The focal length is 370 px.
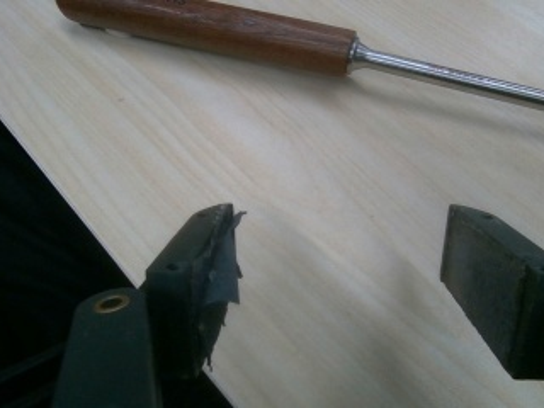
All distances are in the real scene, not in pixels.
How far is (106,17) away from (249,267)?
121 mm

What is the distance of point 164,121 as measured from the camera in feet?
0.50

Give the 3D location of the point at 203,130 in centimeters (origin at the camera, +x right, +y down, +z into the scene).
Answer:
(-2.7, -2.9, 14.9)

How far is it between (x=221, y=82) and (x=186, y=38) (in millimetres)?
22

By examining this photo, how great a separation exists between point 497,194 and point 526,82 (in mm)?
56

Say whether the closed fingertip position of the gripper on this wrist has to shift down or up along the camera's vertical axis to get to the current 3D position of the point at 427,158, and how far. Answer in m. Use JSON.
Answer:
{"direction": "up", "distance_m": 0.024}

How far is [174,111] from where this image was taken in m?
0.15

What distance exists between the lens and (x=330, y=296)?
0.12m

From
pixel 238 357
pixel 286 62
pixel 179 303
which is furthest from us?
pixel 286 62

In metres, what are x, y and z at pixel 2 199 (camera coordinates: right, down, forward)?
(-0.151, -0.002, 0.222)

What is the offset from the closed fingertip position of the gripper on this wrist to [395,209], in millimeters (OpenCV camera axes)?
(26, -4, 20)

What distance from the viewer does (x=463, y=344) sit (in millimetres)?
113

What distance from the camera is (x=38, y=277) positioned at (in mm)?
210

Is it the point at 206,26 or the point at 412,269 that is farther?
the point at 206,26

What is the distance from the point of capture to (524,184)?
0.13 m

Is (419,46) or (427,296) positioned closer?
(427,296)

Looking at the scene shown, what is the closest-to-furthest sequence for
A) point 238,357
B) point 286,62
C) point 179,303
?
point 179,303, point 238,357, point 286,62

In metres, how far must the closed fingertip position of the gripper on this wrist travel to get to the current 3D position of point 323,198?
0.03

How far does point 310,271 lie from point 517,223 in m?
0.08

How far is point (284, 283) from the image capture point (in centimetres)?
12.5

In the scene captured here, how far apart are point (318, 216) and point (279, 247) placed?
0.70 inches

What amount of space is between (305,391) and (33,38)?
0.18 m

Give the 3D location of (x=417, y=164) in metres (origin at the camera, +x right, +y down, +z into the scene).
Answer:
(0.055, -0.015, 0.136)

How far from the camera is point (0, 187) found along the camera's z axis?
22.5 cm

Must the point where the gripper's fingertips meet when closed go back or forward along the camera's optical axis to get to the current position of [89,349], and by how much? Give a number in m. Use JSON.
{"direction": "back", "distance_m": 0.055}

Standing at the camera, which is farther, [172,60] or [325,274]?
[172,60]

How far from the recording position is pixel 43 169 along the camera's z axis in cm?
14.8
